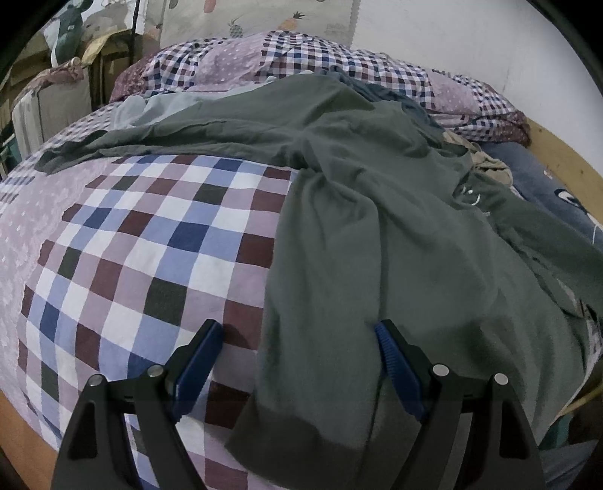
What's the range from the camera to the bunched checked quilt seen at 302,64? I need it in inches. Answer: 22.7 inches
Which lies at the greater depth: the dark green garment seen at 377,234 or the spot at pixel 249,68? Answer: The spot at pixel 249,68
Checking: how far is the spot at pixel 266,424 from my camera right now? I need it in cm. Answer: 9.0 centimeters
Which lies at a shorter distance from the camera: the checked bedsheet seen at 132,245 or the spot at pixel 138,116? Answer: The checked bedsheet seen at 132,245
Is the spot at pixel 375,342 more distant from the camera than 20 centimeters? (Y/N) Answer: N
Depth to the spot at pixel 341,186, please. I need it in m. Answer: 0.180 meters
